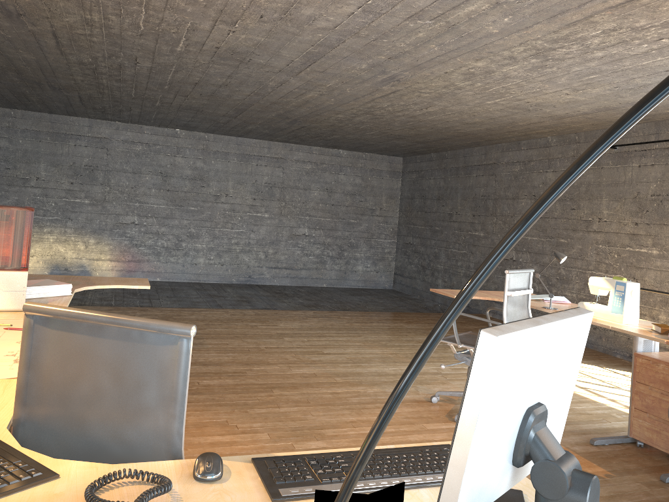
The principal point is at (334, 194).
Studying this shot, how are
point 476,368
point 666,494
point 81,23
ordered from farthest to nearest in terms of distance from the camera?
point 81,23
point 666,494
point 476,368

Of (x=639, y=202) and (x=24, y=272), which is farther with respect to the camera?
(x=639, y=202)

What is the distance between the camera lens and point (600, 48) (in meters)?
3.81

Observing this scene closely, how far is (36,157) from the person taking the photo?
9.13 meters

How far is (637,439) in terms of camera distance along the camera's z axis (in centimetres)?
355

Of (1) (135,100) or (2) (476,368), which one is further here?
(1) (135,100)

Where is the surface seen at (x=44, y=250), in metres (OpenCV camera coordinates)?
(-4.61, 0.88, 9.17)

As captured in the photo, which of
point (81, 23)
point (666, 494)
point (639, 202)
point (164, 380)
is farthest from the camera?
point (639, 202)

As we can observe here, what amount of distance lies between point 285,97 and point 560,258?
3465 millimetres

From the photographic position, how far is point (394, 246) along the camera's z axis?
1131cm

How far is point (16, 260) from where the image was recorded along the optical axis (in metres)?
3.22

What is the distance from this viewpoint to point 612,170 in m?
6.48

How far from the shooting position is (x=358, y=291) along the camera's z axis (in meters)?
10.6

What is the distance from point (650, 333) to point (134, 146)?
8.29m

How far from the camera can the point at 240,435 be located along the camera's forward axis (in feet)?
10.6

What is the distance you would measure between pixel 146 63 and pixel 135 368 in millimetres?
4471

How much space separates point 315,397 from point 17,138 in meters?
7.34

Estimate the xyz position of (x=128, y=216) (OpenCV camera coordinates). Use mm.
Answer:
(-3432, 351, 9602)

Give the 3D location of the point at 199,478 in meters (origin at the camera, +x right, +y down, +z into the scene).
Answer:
(-0.26, 0.55, 1.12)

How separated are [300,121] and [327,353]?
11.8 feet

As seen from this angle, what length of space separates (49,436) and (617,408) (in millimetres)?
4239

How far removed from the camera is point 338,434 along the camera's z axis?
3.37 metres

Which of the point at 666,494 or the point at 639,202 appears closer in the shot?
the point at 666,494
